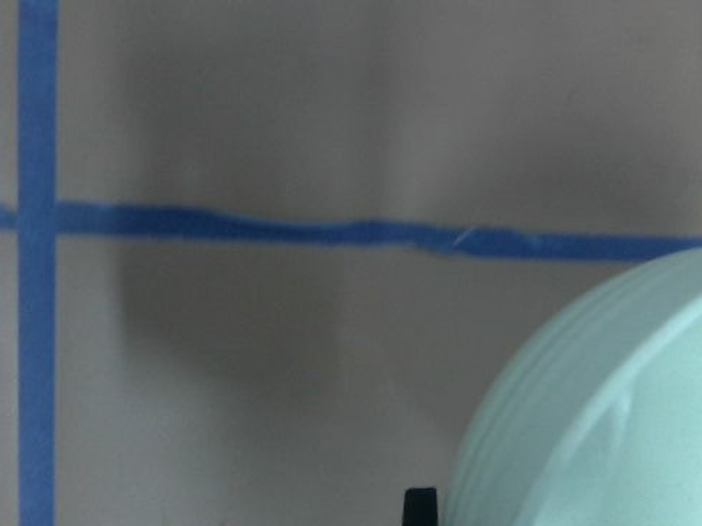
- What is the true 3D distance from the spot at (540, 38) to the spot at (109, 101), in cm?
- Somewhere around 14.2 cm.
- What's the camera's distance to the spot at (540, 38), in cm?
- The camera is 23.1 cm from the spot at (540, 38).
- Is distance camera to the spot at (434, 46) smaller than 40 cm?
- Yes.
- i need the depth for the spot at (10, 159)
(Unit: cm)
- It's 20.0 cm away.
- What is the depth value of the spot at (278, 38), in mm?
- 212 mm from the camera.
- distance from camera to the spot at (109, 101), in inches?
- Looks like 8.0 in.
